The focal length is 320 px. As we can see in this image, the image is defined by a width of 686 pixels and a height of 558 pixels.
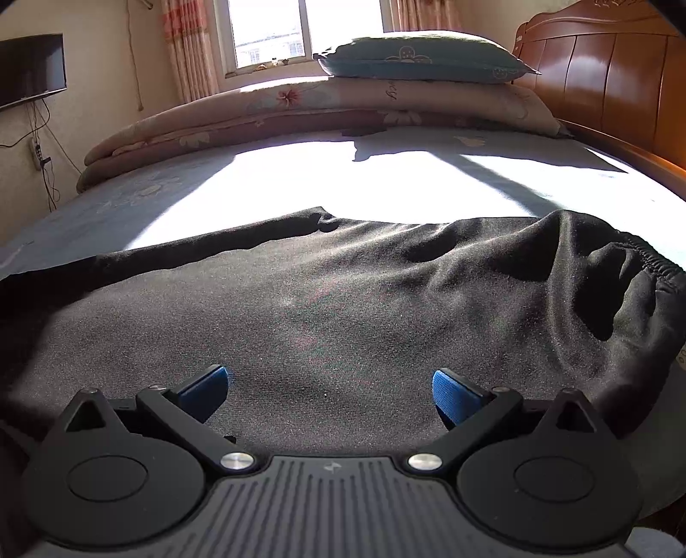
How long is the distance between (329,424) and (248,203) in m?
0.349

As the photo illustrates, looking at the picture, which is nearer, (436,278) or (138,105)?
(436,278)

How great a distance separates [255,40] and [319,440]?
2.995m

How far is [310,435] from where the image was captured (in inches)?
5.51

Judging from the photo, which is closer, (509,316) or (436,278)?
(509,316)

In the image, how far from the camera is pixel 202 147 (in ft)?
3.265

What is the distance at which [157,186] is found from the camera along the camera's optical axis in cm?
63.5

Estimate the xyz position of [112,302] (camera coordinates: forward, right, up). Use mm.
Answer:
(248, -206, -7)

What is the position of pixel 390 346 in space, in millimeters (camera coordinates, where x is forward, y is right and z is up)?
(175, 32, -28)

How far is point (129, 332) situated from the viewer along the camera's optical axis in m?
0.210

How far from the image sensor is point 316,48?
205.6 centimetres

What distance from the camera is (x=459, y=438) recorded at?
6.3cm

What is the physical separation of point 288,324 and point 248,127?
997mm

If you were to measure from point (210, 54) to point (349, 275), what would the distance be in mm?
2771

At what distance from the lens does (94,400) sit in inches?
2.65

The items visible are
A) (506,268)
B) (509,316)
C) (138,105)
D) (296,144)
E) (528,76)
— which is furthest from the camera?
(138,105)

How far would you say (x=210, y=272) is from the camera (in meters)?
0.266

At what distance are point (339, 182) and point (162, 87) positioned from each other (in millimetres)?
2666

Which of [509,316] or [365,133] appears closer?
[509,316]

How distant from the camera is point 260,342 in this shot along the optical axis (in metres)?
0.189

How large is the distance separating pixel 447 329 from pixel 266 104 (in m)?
1.019

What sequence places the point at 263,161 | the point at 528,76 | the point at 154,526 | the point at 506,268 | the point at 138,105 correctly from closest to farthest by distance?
1. the point at 154,526
2. the point at 506,268
3. the point at 263,161
4. the point at 528,76
5. the point at 138,105

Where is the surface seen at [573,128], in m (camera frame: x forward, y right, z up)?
(0.781, 0.856, 0.592)
